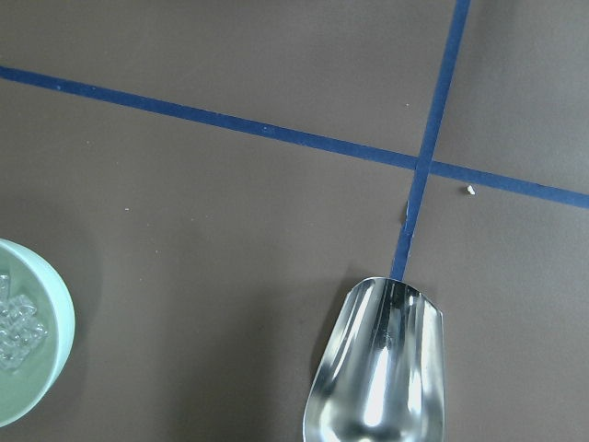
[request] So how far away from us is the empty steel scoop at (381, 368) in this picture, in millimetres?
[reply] 306 millimetres.
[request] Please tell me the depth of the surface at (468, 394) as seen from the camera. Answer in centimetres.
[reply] 32.8 centimetres.
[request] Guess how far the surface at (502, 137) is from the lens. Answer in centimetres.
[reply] 31.8 centimetres.
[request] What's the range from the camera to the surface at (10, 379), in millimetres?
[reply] 326 millimetres.
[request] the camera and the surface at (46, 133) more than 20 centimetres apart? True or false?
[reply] True.
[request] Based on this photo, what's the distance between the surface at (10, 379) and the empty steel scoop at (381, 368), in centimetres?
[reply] 28.2 centimetres.
